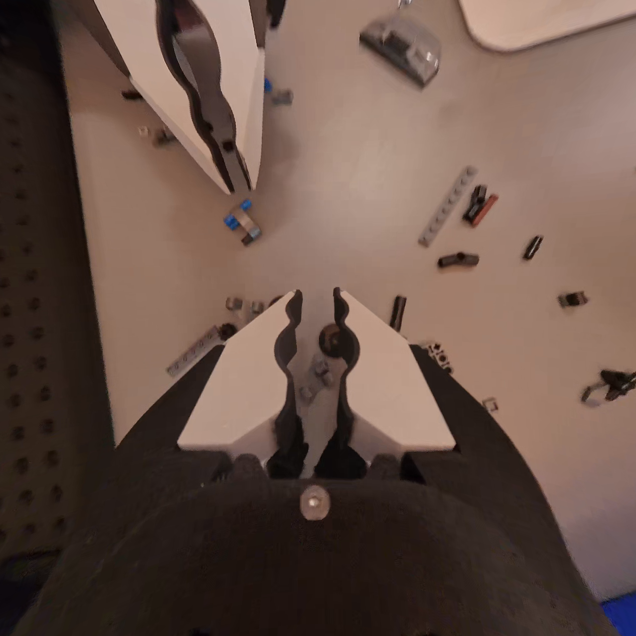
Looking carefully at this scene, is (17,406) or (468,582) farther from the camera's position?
(17,406)

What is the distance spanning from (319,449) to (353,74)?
11.00 inches

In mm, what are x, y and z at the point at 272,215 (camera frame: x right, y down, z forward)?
(-34, -78, 202)

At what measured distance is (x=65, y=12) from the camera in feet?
0.781

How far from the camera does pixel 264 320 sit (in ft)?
0.348

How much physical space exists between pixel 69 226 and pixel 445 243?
11.14 inches

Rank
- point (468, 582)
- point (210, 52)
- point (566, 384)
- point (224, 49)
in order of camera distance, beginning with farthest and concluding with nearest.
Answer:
point (210, 52)
point (566, 384)
point (224, 49)
point (468, 582)

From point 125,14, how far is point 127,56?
1.4 centimetres

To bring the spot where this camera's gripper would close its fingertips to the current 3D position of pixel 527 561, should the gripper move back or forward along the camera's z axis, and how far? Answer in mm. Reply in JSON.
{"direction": "back", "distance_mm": 110}

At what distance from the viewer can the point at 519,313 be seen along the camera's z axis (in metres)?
0.177

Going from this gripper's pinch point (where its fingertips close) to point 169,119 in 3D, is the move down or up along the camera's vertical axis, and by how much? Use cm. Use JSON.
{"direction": "up", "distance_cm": 8.9}

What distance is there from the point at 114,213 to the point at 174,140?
0.251 ft

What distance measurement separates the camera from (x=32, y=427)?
7.18 inches

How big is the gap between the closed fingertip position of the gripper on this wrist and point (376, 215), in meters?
0.084

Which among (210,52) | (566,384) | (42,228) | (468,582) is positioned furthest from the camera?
(210,52)

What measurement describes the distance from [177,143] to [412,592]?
28.3 cm

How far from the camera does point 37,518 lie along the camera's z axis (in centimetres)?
17.7

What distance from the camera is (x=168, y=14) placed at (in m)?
0.124

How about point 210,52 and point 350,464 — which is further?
point 210,52

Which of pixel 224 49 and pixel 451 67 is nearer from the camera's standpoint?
pixel 224 49

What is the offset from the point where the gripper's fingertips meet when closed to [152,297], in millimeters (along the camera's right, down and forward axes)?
(-127, -1, 53)

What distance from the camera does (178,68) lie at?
136 millimetres

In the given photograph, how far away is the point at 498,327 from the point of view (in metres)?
0.177

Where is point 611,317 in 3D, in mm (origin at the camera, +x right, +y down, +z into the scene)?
(188, 0, 170)

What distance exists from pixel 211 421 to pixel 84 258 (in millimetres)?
224

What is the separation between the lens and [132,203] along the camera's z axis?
0.703ft

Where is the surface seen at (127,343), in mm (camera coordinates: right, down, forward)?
(-145, 19, 204)
